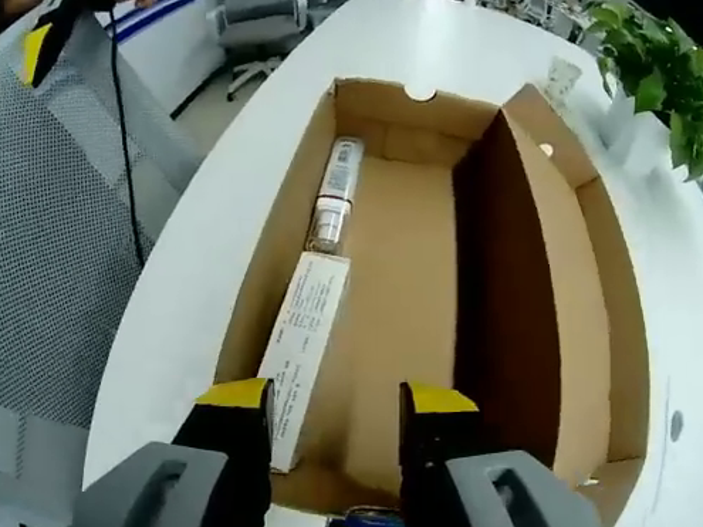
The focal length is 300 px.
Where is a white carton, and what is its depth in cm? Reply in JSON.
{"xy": [308, 314], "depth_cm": 14.0}
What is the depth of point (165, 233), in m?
0.251
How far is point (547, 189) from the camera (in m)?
0.188
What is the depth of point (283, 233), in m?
0.178
